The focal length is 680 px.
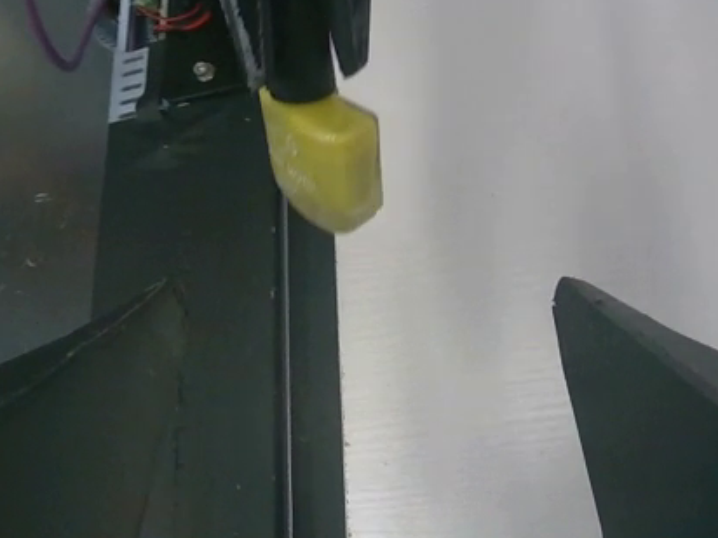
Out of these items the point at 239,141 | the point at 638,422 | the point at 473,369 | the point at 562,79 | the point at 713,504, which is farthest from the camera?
the point at 239,141

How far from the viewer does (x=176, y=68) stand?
1.526 ft

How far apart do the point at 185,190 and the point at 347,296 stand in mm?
136

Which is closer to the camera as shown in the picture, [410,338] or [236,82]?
[410,338]

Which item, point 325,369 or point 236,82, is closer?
point 325,369

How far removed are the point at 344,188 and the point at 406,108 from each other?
10.59 inches

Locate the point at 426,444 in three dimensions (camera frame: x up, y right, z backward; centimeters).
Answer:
(-9.0, 3.5, -35.7)

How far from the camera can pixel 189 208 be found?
43.9 centimetres

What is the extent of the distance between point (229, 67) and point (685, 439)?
0.416 meters

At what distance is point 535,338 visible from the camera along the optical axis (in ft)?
1.156

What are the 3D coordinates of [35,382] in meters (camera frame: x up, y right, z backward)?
(-0.015, -0.044, -0.094)

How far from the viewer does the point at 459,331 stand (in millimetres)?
366

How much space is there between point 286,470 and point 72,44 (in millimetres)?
358

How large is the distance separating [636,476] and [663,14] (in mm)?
344

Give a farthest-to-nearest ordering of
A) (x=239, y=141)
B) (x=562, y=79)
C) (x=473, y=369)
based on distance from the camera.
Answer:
1. (x=239, y=141)
2. (x=562, y=79)
3. (x=473, y=369)

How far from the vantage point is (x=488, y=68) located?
39.8 cm

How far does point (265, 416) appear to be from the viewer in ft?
1.275

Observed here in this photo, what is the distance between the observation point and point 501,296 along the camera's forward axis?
1.191 feet

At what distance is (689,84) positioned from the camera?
0.358 m

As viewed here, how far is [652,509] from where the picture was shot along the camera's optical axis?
10.1cm

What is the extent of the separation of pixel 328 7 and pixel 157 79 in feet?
1.217

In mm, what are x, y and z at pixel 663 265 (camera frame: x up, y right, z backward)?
(2, 154, -341)
